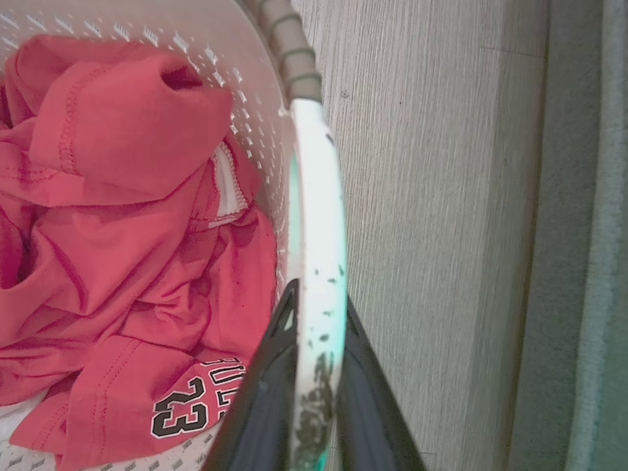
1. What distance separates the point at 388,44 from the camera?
0.242 meters
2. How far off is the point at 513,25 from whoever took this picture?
0.243 meters
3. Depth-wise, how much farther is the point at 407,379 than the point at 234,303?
0.051 meters
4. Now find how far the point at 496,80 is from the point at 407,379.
0.234 meters
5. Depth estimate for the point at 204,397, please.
0.169 meters
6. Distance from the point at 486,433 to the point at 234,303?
0.216 meters
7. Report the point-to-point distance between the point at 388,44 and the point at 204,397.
0.267 meters
